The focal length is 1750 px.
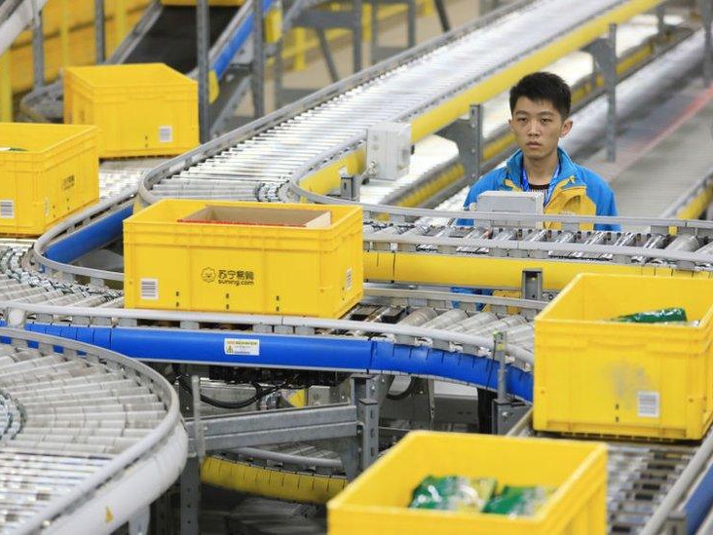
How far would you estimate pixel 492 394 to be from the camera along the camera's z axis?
6.99 meters

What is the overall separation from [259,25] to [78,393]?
25.6 feet

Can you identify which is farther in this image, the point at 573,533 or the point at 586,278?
the point at 586,278

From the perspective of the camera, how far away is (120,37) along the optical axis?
718 inches

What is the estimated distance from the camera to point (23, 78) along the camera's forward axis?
19683 mm

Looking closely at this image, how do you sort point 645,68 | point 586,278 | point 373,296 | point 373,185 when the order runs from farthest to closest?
point 645,68
point 373,185
point 373,296
point 586,278

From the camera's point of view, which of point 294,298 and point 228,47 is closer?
point 294,298

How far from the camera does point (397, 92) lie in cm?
1193

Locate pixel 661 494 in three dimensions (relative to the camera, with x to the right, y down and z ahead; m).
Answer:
(0.84, 0.63, 4.84)

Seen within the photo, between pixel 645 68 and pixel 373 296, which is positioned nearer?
pixel 373 296

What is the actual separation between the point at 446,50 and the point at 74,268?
21.4 feet

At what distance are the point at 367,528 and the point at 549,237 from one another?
394cm

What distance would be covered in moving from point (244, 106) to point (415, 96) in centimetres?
979

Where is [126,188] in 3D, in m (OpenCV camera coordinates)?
(-1.28, -0.44, 9.70)

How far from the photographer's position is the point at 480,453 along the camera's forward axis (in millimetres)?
4278

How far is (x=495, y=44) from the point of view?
13.7 meters

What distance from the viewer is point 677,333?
5172 millimetres

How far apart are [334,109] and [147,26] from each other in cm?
402

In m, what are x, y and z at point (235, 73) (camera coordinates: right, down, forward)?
(-1.00, -1.60, 14.38)

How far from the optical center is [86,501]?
4.89 metres

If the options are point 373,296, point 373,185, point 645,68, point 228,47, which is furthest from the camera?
point 645,68

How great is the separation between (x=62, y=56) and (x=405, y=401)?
13.2 m

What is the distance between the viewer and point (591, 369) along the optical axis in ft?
17.3
